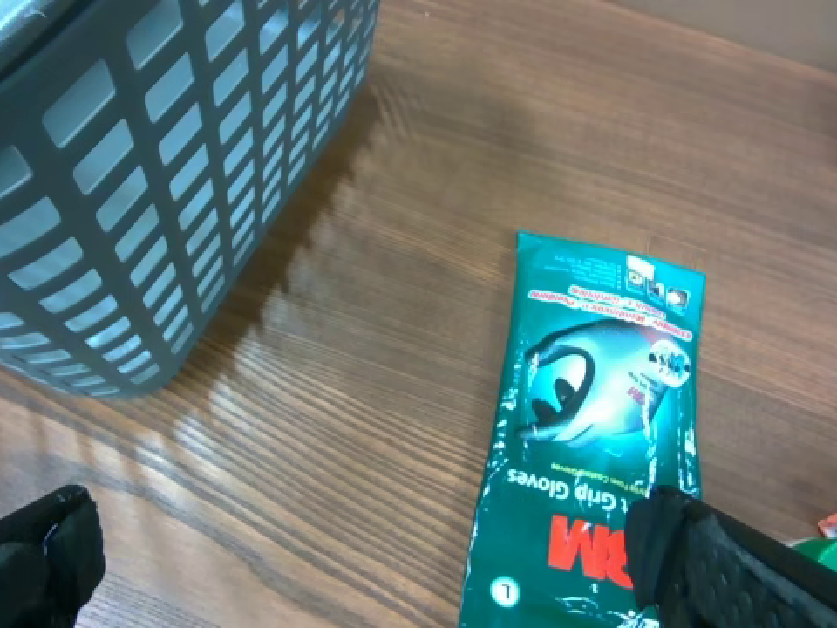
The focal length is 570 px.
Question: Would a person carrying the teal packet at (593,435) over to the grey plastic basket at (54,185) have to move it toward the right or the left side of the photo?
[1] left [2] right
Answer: [1] left

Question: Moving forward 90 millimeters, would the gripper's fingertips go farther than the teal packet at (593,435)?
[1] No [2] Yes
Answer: [1] No

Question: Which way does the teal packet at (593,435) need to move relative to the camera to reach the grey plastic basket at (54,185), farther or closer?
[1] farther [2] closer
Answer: [2] closer

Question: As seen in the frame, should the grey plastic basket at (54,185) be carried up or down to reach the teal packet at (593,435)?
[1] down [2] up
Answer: [1] down

